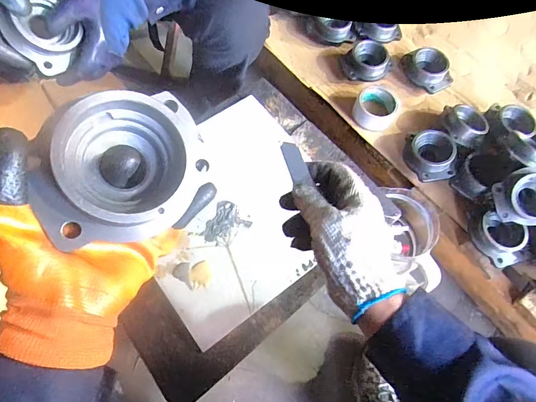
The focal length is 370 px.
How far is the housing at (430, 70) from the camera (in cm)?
87.8
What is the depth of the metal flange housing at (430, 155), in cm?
78.5
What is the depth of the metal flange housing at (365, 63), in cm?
87.7
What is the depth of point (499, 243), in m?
0.70
